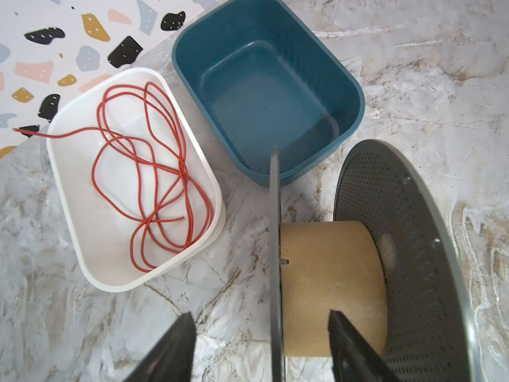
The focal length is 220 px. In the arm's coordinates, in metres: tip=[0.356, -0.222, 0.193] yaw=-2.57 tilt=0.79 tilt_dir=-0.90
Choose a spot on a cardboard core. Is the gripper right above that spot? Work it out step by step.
Cardboard core: pixel (331, 276)
Where the gripper would land: (276, 297)
Error right in the image ≈ 0.039 m
Error up in the image ≈ 0.020 m
Image right, in the arm's axes = (cos(yaw), sin(yaw)) = (cos(-2.57), sin(-2.57)) = (-0.841, -0.541)
Image up, in the arm's axes = (-sin(yaw), cos(yaw)) = (0.541, -0.841)
Move = error right × image right + error up × image up = 0.039 × (-0.841, -0.541) + 0.020 × (0.541, -0.841) = (-0.022, -0.038) m
Target = tip + move = (0.356, -0.222) + (-0.022, -0.038) = (0.334, -0.260) m
Distance to move = √((-0.022)² + (-0.038)²) = 0.044 m
Lined up (within 0.02 m)? 0.044 ≥ 0.02, so no
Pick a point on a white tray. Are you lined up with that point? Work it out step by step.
White tray: pixel (101, 230)
Where the gripper would land: (276, 297)
Error right in the image ≈ -0.213 m
Error up in the image ≈ 0.075 m
Image right, in the arm's axes = (cos(yaw), sin(yaw)) = (cos(-2.57), sin(-2.57)) = (-0.841, -0.541)
Image up, in the arm's axes = (-sin(yaw), cos(yaw)) = (0.541, -0.841)
Move = error right × image right + error up × image up = -0.213 × (-0.841, -0.541) + 0.075 × (0.541, -0.841) = (0.220, 0.052) m
Target = tip + move = (0.356, -0.222) + (0.220, 0.052) = (0.576, -0.170) m
Distance to move = √(0.220² + 0.052²) = 0.226 m
Lined up (within 0.02 m)? 0.226 ≥ 0.02, so no
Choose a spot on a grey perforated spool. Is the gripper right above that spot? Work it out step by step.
Grey perforated spool: pixel (382, 194)
Where the gripper would land: (276, 297)
Error right in the image ≈ 0.069 m
Error up in the image ≈ 0.061 m
Image right, in the arm's axes = (cos(yaw), sin(yaw)) = (cos(-2.57), sin(-2.57)) = (-0.841, -0.541)
Image up, in the arm's axes = (-sin(yaw), cos(yaw)) = (0.541, -0.841)
Move = error right × image right + error up × image up = 0.069 × (-0.841, -0.541) + 0.061 × (0.541, -0.841) = (-0.025, -0.089) m
Target = tip + move = (0.356, -0.222) + (-0.025, -0.089) = (0.331, -0.311) m
Distance to move = √((-0.025)² + (-0.089)²) = 0.092 m
Lined up (within 0.02 m)? 0.092 ≥ 0.02, so no
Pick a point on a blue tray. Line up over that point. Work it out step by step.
Blue tray: pixel (272, 90)
Where the gripper would land: (276, 297)
Error right in the image ≈ 0.003 m
Error up in the image ≈ 0.268 m
Image right, in the arm's axes = (cos(yaw), sin(yaw)) = (cos(-2.57), sin(-2.57)) = (-0.841, -0.541)
Image up, in the arm's axes = (-sin(yaw), cos(yaw)) = (0.541, -0.841)
Move = error right × image right + error up × image up = 0.003 × (-0.841, -0.541) + 0.268 × (0.541, -0.841) = (0.142, -0.227) m
Target = tip + move = (0.356, -0.222) + (0.142, -0.227) = (0.498, -0.449) m
Distance to move = √(0.142² + (-0.227)²) = 0.268 m
Already lined up (within 0.02 m)? 0.268 ≥ 0.02, so no
